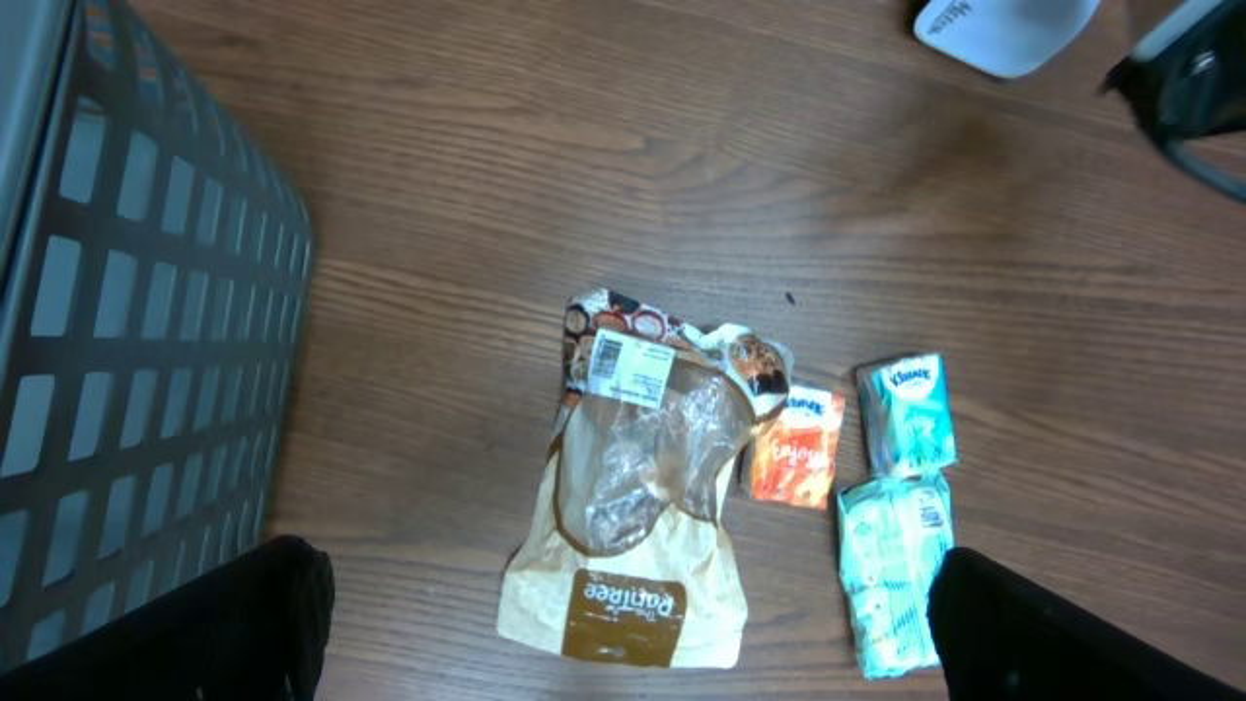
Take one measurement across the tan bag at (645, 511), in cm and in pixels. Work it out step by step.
True size ≈ 20.9 cm
Opposite edges: (610, 660), (689, 326)
Apparent size = sqrt((689 - 610)^2 + (660 - 326)^2) = 343 px
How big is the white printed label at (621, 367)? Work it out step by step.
True size ≈ 4.8 cm
Opposite edges: (590, 359), (667, 379)
Apparent size = sqrt((667 - 590)^2 + (379 - 359)^2) = 80 px
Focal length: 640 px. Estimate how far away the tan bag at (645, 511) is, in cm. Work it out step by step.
Distance = focal length * true size / apparent size = 640 * 20.9 / 343 = 39.0 cm
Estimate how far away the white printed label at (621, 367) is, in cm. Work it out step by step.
Distance = focal length * true size / apparent size = 640 * 4.8 / 80 = 38.4 cm
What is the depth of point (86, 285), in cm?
17.9
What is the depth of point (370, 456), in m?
0.397
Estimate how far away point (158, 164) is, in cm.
20.4
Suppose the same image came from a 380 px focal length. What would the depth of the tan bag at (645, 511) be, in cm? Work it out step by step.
Distance = focal length * true size / apparent size = 380 * 20.9 / 343 = 23.2 cm
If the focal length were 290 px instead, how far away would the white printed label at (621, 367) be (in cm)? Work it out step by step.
Distance = focal length * true size / apparent size = 290 * 4.8 / 80 = 17.4 cm
